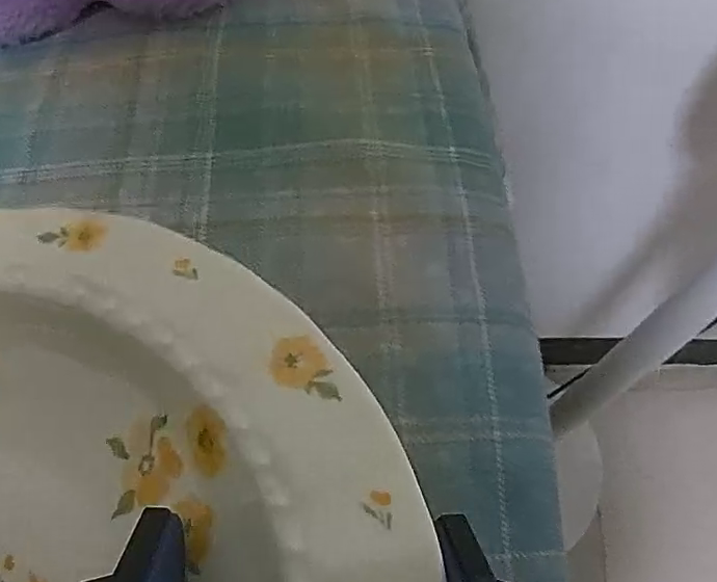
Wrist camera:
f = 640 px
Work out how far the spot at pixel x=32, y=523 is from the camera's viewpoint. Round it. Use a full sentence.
The spot at pixel x=32, y=523 has a depth from the camera of 12 cm.

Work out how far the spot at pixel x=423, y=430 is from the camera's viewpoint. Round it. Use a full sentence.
The spot at pixel x=423, y=430 has a depth from the camera of 15 cm.

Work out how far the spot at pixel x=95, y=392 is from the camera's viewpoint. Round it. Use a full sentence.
The spot at pixel x=95, y=392 has a depth from the camera of 13 cm.

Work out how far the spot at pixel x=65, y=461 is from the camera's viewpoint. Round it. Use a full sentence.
The spot at pixel x=65, y=461 has a depth from the camera of 13 cm.

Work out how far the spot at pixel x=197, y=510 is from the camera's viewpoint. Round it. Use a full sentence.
The spot at pixel x=197, y=510 has a depth from the camera of 12 cm.

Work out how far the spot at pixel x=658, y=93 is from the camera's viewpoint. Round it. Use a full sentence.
The spot at pixel x=658, y=93 has a depth from the camera of 47 cm.

